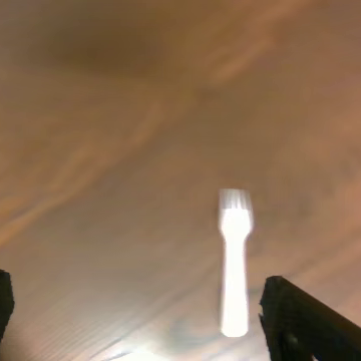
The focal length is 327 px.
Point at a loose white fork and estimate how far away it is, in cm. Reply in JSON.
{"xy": [233, 262], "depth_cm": 35.7}
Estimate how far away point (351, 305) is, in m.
0.350
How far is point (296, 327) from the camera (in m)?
0.076
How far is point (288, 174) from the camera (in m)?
0.364
